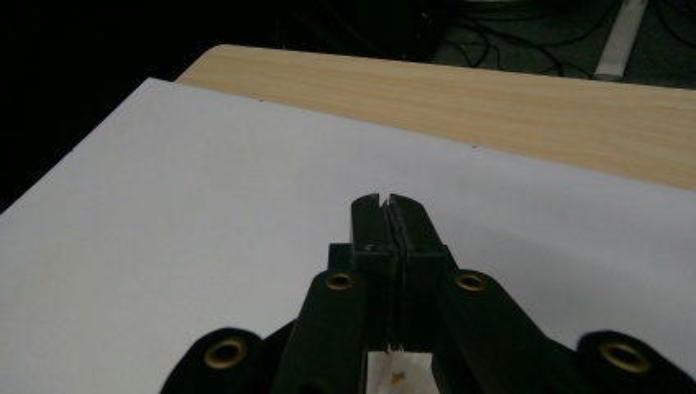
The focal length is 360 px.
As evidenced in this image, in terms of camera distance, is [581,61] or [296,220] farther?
[581,61]

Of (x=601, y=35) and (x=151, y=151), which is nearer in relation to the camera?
(x=151, y=151)

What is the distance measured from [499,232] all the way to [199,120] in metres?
0.289

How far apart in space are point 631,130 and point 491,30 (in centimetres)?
131.3

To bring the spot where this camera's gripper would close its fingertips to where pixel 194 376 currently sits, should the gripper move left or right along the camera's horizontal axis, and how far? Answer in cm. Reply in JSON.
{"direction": "left", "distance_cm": 3.1}

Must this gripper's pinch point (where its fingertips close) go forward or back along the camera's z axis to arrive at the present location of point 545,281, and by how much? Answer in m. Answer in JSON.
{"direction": "forward", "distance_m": 0.057}

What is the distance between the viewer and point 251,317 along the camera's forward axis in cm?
20.5

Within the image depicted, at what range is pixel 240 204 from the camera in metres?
0.263

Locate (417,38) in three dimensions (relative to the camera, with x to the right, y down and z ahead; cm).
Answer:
(25.9, -58.4, 131.3)

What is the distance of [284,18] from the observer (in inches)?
49.76

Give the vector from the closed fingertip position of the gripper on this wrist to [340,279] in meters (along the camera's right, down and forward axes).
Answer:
(-0.010, 0.010, -0.040)

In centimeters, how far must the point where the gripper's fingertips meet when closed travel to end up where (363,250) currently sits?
3.6

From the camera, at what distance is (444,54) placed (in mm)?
1347

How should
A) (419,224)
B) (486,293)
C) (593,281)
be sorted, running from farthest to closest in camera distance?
(593,281), (419,224), (486,293)

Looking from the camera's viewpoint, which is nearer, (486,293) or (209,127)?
(486,293)

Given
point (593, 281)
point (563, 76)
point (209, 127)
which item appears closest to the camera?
point (593, 281)

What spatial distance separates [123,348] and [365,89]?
10.71 inches

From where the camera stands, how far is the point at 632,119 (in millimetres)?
230

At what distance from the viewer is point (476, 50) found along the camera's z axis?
131.0cm

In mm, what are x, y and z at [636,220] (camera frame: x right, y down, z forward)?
(140, 12, 172)

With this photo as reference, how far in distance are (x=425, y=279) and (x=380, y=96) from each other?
0.876 feet

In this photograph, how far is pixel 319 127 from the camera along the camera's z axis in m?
0.285

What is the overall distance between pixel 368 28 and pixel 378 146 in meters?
1.175

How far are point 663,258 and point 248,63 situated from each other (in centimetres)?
41.8

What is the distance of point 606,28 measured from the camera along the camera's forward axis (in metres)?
1.160

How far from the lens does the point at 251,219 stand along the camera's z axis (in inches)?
9.91

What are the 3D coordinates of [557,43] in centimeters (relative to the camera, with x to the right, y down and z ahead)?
(70.7, -51.7, 119.3)
